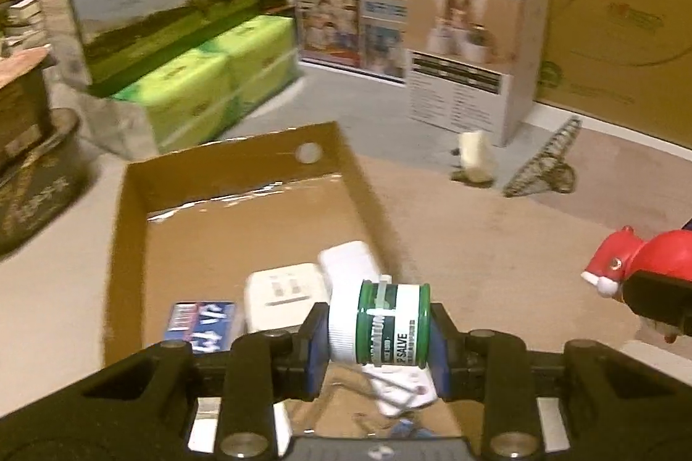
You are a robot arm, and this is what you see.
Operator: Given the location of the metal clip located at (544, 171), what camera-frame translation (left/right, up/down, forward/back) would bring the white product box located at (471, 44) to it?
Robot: right 0.068 metres, down 0.136 metres, back 0.018 metres
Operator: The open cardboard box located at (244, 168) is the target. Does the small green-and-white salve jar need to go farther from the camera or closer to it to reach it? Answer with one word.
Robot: farther
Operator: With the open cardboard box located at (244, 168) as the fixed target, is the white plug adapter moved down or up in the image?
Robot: up
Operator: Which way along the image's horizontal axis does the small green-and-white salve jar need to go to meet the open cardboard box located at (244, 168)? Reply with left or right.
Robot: left
